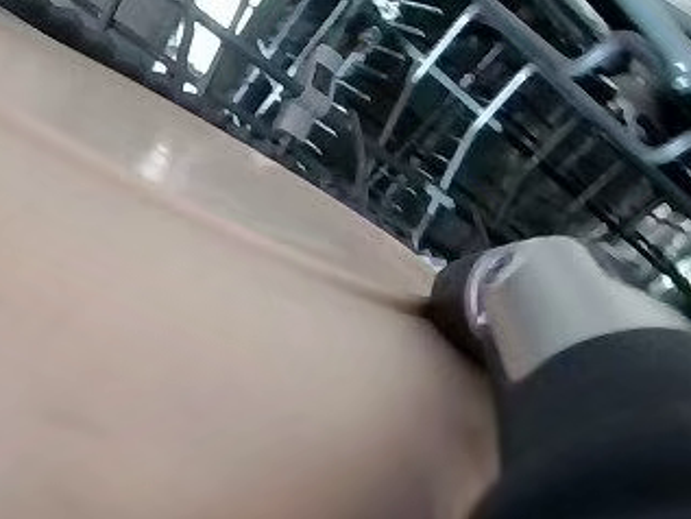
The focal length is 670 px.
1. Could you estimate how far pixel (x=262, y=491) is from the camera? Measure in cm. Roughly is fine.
7
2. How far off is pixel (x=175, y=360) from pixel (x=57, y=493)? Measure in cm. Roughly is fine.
2
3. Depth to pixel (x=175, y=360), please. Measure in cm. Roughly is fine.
8
